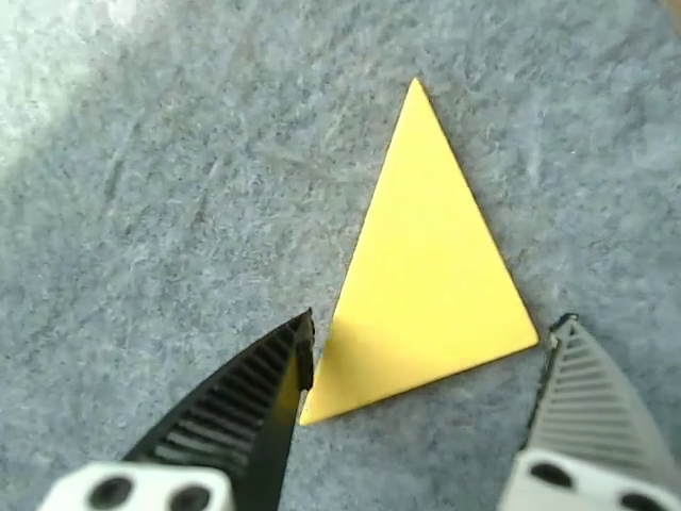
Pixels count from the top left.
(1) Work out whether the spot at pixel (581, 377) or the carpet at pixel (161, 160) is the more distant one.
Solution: carpet at pixel (161, 160)
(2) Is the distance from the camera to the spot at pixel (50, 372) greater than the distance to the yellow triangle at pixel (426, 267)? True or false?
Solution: True
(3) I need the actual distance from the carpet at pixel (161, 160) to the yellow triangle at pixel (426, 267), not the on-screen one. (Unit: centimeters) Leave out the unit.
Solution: 7.6
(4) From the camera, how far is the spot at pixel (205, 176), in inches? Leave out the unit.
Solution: 5.1
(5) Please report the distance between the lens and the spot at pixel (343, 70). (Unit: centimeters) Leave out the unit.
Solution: 11.5
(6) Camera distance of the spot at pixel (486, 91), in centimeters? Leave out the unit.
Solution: 11.0
